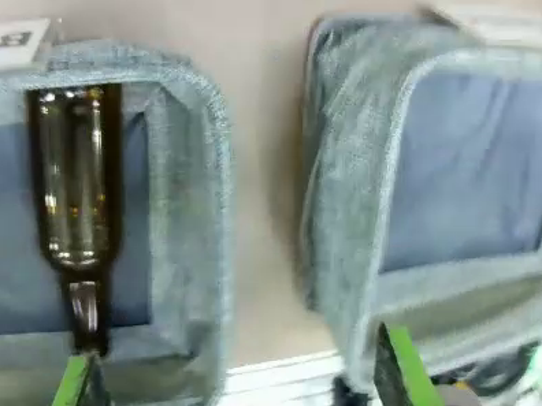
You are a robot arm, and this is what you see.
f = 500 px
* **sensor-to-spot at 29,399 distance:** 29.2 centimeters
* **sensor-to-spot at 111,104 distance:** 24.4 centimeters
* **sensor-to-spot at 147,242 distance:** 32.8 centimeters
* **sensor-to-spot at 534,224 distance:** 42.8 centimeters
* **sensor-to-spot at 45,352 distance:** 32.4 centimeters
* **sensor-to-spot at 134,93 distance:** 28.9 centimeters
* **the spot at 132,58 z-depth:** 23.8 centimeters
